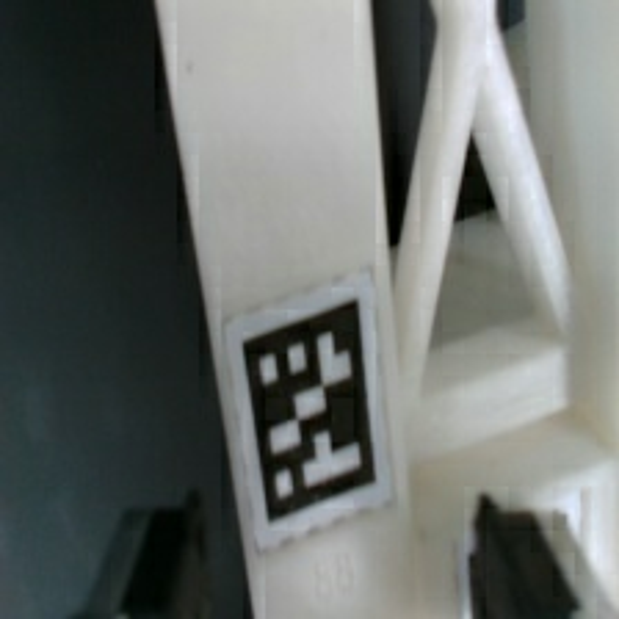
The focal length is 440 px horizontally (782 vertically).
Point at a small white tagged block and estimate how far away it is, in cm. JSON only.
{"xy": [305, 379], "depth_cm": 7.5}
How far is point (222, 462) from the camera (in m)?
0.19
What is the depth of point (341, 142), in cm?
6.9
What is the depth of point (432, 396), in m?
0.09
